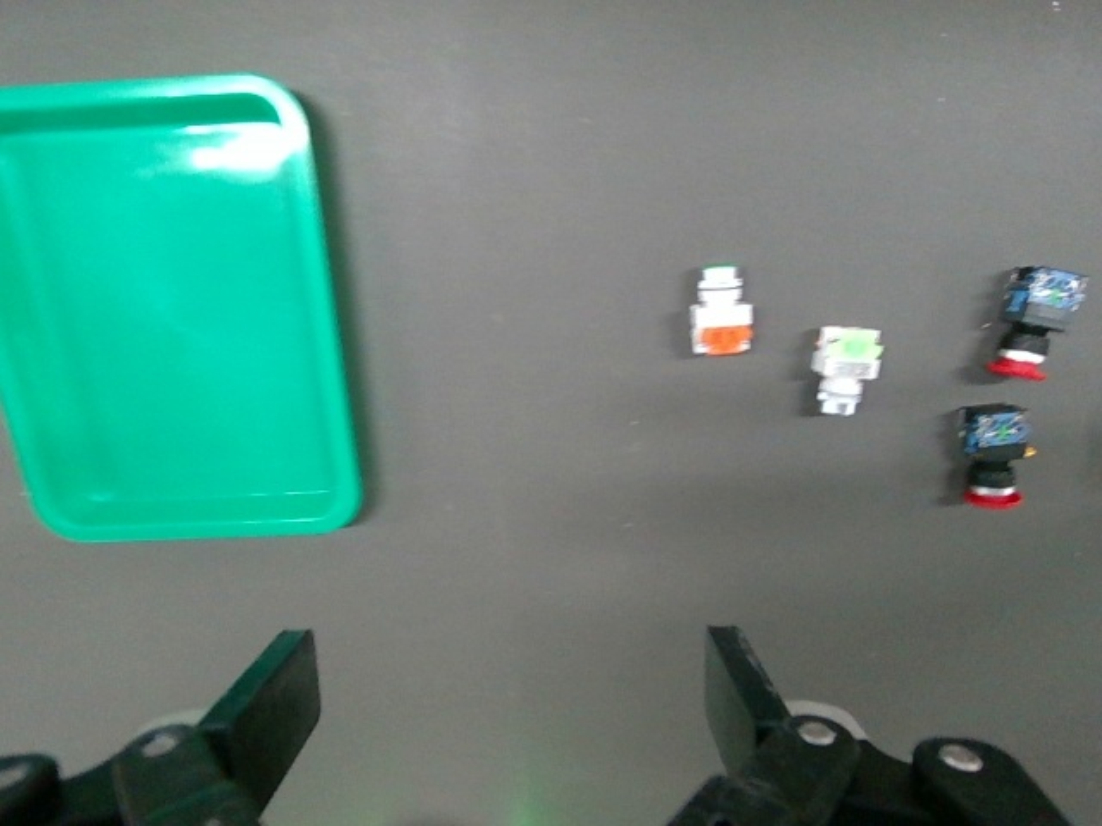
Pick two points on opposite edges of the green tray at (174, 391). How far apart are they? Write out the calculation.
True span ≈ 33.3 cm
Opposite edges: (159, 79), (185, 536)
Apparent span = √((185 − 159)² + (536 − 79)²) = 458 px
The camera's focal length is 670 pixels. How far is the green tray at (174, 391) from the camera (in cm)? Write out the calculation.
Depth = focal length × true span / apparent span = 670 × 33.3 / 458 = 48.7 cm
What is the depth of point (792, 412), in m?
0.514
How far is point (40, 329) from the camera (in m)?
0.509
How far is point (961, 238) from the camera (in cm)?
47.4
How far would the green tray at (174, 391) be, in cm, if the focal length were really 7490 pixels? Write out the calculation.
Depth = focal length × true span / apparent span = 7490 × 33.3 / 458 = 544.6 cm
